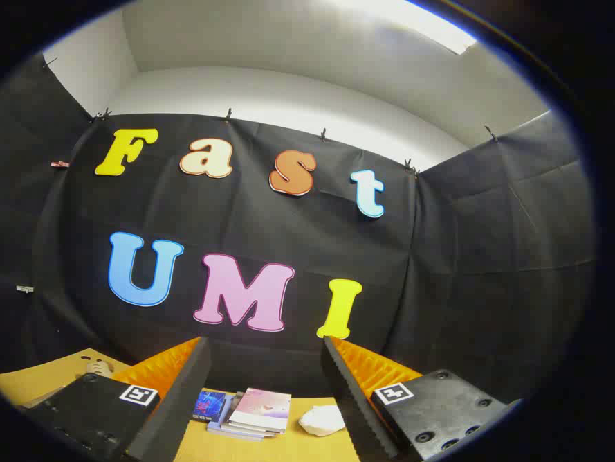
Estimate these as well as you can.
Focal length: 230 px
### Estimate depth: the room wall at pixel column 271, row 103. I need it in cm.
138.3 cm.

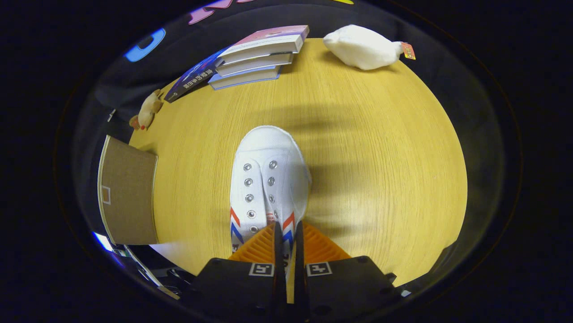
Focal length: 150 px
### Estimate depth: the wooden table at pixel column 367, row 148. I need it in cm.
16.9 cm.

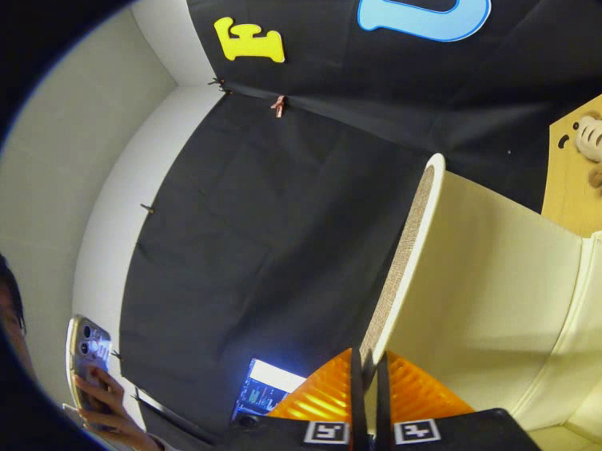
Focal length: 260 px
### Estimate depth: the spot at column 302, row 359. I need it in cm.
83.6 cm.

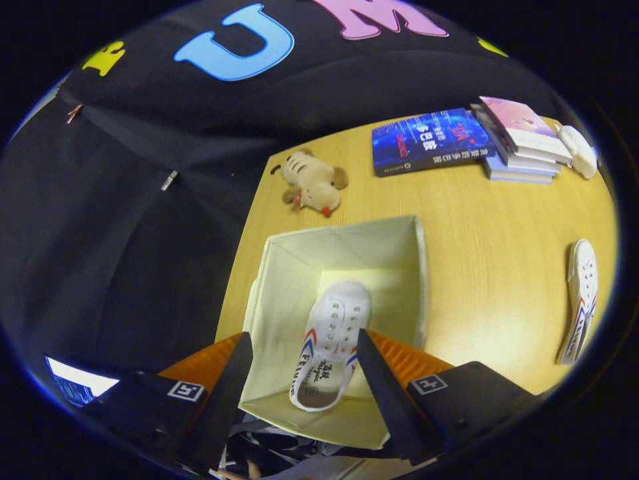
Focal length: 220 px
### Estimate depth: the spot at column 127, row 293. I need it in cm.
57.1 cm.

